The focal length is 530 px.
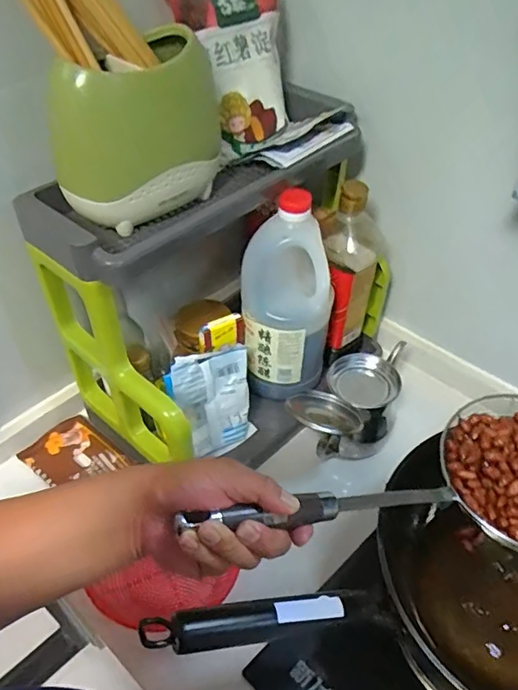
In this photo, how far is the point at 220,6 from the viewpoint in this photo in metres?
0.604

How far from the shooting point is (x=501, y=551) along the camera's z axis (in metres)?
0.539

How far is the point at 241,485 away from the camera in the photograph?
34.8cm

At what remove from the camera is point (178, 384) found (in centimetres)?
65.1

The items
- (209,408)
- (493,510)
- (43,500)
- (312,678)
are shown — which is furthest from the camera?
(209,408)

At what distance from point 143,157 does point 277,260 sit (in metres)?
0.191

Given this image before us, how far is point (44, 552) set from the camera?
33.4 cm

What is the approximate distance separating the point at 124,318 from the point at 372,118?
1.406 ft

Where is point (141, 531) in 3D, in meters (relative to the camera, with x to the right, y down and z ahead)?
(-0.081, 0.129, 0.348)

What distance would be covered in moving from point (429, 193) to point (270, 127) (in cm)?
26.1

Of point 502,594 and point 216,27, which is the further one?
point 216,27

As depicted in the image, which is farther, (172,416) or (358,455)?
(358,455)

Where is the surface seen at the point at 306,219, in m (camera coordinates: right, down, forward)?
(0.052, -0.138, 0.641)

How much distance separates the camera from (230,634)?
36.1 cm

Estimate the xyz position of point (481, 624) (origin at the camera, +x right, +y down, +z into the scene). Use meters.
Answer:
(0.221, 0.276, 0.497)

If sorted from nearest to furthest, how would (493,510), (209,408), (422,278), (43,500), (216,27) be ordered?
(43,500)
(493,510)
(216,27)
(209,408)
(422,278)

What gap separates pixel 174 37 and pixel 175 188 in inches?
5.25

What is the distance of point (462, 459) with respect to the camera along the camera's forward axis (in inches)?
19.09

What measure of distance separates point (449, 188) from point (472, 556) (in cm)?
51.3

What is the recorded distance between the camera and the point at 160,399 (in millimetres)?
571

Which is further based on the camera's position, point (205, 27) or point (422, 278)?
point (422, 278)

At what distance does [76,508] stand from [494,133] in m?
0.724

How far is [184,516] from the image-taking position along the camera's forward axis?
0.342 metres
